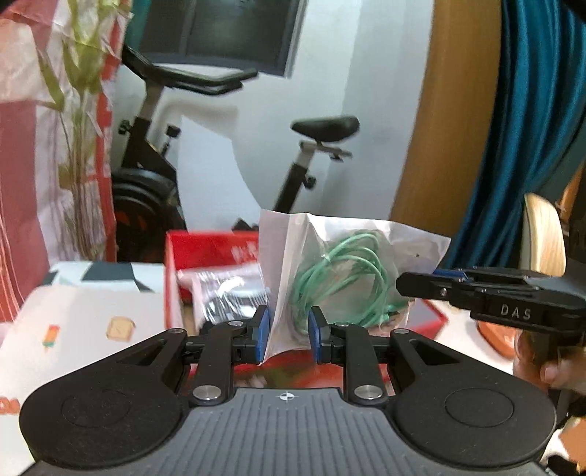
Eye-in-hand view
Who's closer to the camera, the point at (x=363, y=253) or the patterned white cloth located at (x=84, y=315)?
That would be the point at (x=363, y=253).
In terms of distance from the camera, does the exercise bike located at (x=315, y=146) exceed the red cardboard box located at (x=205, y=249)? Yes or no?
yes
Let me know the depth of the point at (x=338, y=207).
Approximately 121.0 cm.
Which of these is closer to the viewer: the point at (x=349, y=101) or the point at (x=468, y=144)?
The point at (x=468, y=144) is in front.
